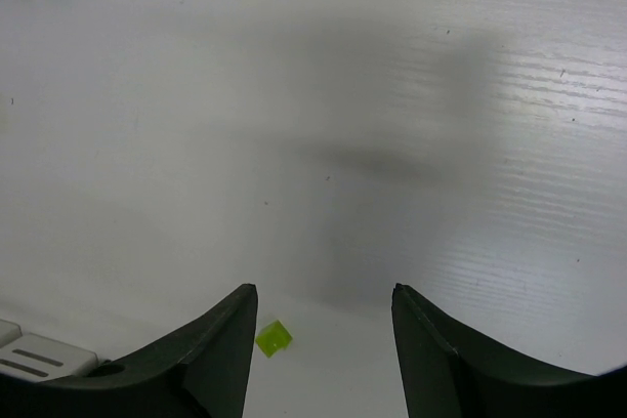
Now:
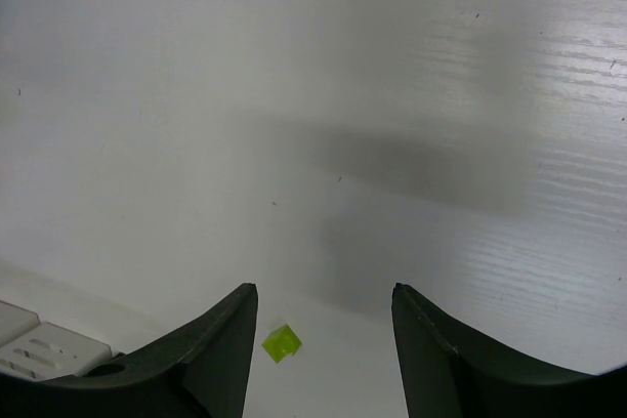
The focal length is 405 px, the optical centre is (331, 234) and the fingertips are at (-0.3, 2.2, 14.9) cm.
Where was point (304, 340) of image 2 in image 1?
[294, 335]
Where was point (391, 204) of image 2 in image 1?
[377, 204]
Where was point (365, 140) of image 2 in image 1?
[350, 149]
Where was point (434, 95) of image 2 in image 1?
[409, 108]
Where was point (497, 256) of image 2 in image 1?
[472, 245]
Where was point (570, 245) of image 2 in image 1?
[534, 232]
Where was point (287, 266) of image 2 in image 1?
[279, 265]
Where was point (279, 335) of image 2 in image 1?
[270, 330]
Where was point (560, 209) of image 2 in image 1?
[525, 200]
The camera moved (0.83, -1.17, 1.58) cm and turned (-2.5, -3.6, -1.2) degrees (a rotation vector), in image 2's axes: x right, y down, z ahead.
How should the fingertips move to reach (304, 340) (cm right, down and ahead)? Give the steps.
In image 1: (294, 335)
Lens distortion: small
Without the rotation = (294, 335) rotated by (2.5, 3.6, 1.2) degrees = (318, 316)
Parallax in y = 316 - 340 = -24 px
Pixels from centre = 316 - 234 = 82 px
Depth = (focal length * move down - pixels from centre * move ahead) / parallax = (405 * (-1.17) - 82 * 1.58) / (-24) = (-473.85 - 129.56) / (-24) = -603.41 / (-24) = 25.1 cm
Right of the camera = (x - centre x) * depth / focal length = (304 - 331) * 25.1 / 405 = -1.7 cm
Down from the camera = (y - centre y) * depth / focal length = (340 - 234) * 25.1 / 405 = 6.6 cm
Offset = (right, down, depth) - fingertips = (-1.7, 6.6, 25.1) - (-0.3, 2.2, 14.9) = (-1.4, 4.4, 10.2) cm
If I closed now, would that point be between the fingertips? no
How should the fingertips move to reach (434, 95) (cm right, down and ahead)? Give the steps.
In image 1: (409, 108)
Lens distortion: small
Without the rotation = (409, 108) rotated by (2.5, 3.6, 1.2) degrees = (440, 88)
Parallax in y = 88 - 95 = -7 px, too small to triangulate
Estimated depth ~ 17.0 cm
Right of the camera = (x - centre x) * depth / focal length = (434 - 331) * 17.0 / 405 = 4.3 cm
Down from the camera = (y - centre y) * depth / focal length = (95 - 234) * 17.0 / 405 = -5.8 cm
Offset = (right, down, depth) - fingertips = (4.3, -5.8, 17.0) - (-0.3, 2.2, 14.9) = (4.6, -8.0, 2.1) cm
If I closed now, would that point be between the fingertips? no
